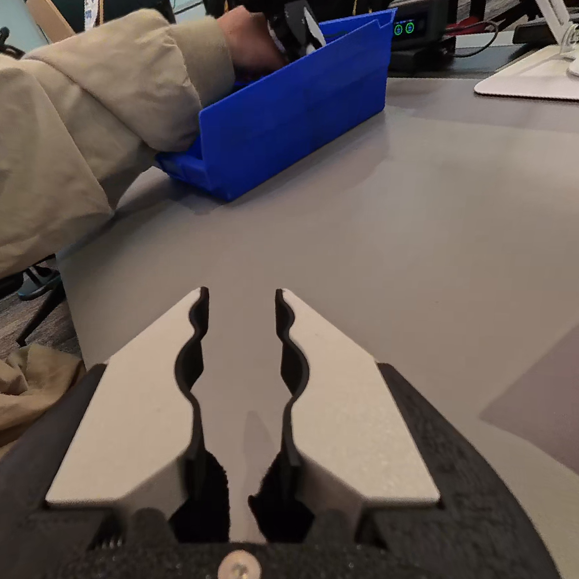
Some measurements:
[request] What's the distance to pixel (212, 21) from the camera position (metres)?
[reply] ~0.433 m
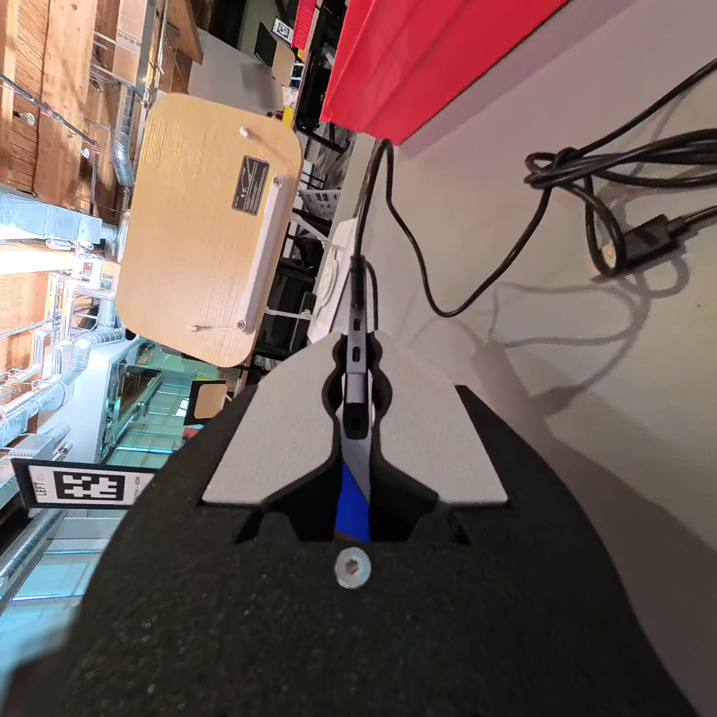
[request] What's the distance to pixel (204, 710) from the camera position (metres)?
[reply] ~0.036 m
